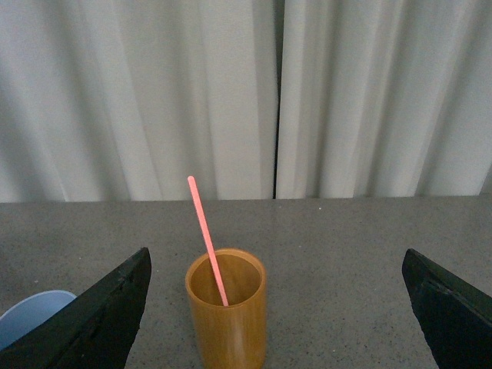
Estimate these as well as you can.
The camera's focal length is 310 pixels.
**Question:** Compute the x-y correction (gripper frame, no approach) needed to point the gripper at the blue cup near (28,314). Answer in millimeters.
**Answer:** Move 229 mm to the left and 194 mm down.

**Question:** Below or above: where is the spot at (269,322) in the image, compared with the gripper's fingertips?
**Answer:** The spot at (269,322) appears below the gripper's fingertips in the image.

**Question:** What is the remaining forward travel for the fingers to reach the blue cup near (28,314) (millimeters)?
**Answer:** Looks like 124 mm.

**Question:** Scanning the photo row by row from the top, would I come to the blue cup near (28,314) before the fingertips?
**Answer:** No.

